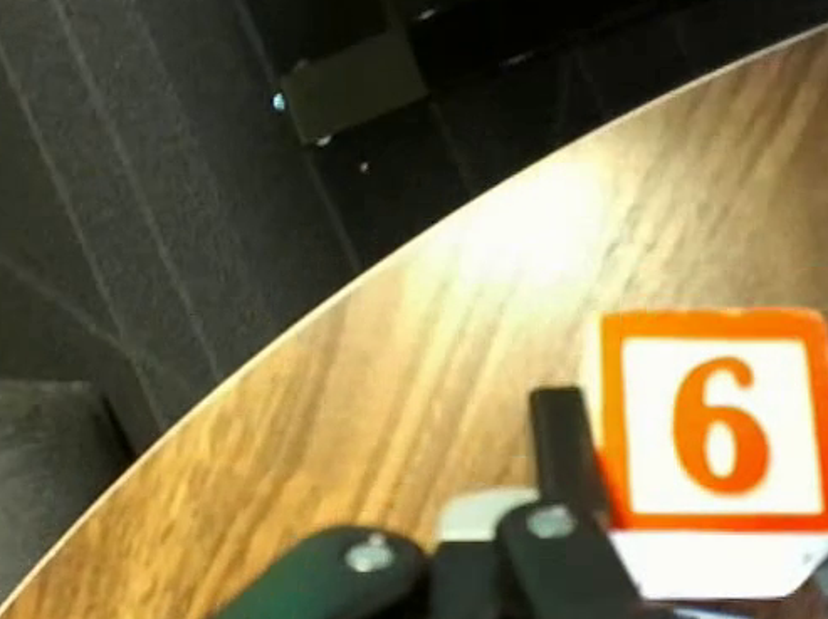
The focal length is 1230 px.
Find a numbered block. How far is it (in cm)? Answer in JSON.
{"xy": [707, 381], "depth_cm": 15.1}
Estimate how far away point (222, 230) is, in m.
1.310
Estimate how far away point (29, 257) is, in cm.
134.3
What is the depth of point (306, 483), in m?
0.231
